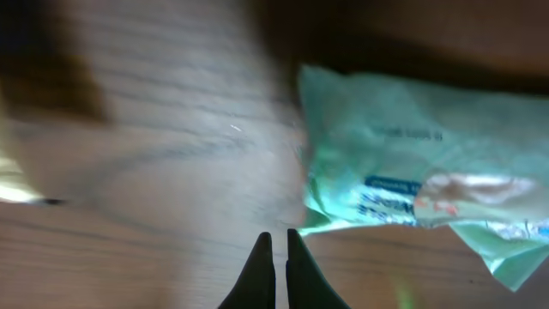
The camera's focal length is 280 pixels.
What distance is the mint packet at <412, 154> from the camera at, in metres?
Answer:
The depth is 0.090 metres.
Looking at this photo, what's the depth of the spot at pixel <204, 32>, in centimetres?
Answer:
The spot at pixel <204, 32> sits about 9.7 centimetres away.
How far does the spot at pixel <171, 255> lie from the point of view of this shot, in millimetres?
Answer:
Estimated at 171 millimetres.
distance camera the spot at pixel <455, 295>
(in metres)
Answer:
Its depth is about 0.196 metres.
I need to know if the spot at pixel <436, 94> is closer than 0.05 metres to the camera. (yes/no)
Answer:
No
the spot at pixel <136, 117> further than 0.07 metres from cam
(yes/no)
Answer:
Yes
